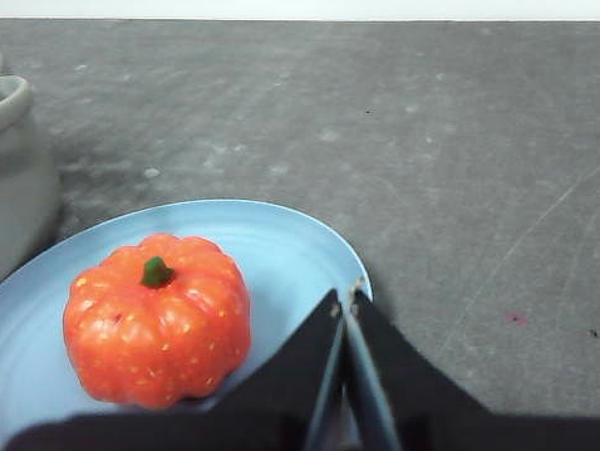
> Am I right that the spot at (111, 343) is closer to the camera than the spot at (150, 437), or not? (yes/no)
no
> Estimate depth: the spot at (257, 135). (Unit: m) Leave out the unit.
0.492
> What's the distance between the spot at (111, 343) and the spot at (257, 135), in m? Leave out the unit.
0.288
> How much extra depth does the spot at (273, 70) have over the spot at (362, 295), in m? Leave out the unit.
0.496
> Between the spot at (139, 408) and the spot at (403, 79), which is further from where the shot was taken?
spot at (403, 79)
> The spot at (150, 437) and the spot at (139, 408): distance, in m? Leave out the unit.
0.210
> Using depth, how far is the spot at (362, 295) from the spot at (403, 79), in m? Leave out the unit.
0.479
